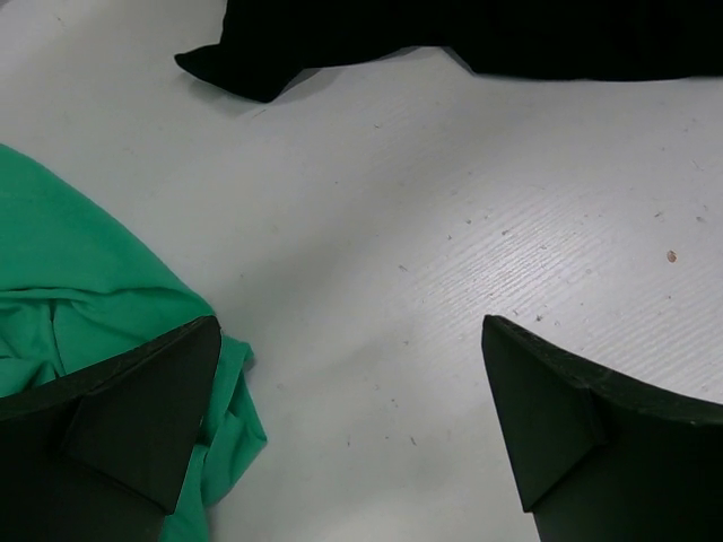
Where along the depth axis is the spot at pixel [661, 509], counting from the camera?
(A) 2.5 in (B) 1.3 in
A
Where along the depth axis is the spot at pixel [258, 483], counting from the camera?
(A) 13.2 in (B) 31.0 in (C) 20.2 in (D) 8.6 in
D
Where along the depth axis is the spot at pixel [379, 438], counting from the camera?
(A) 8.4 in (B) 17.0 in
A
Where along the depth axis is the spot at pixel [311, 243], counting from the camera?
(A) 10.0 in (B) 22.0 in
A
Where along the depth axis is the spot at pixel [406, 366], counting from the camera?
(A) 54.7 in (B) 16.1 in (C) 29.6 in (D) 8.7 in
D
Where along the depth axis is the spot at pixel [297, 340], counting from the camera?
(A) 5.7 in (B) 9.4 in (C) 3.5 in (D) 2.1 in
B
